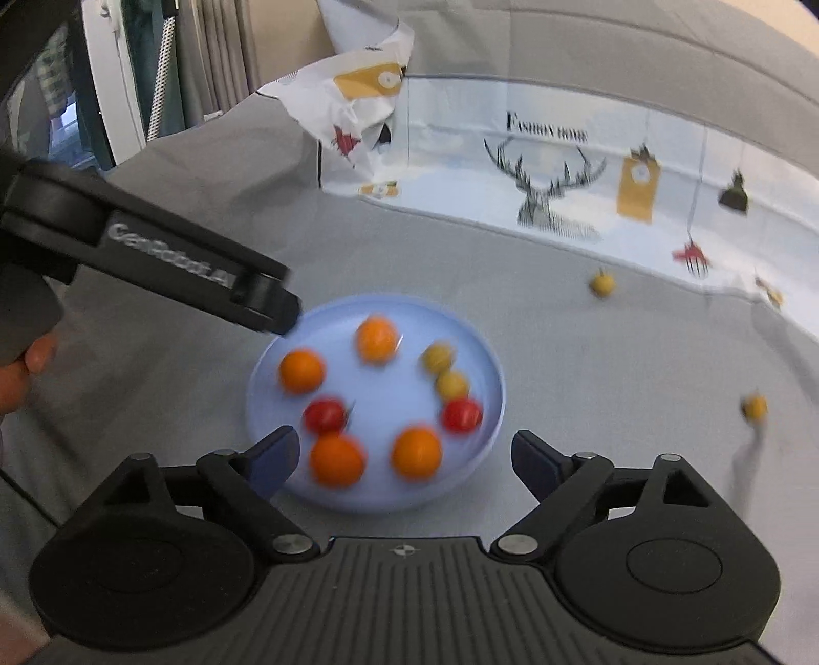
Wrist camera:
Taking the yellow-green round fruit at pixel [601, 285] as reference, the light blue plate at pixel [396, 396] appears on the left side in the photo.
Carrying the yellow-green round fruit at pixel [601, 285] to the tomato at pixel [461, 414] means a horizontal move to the left in the frame.
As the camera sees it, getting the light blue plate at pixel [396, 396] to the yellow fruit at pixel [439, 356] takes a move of 0.034 metres to the right, 0.031 metres up and 0.005 metres forward.
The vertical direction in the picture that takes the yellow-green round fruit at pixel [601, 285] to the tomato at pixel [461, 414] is down.
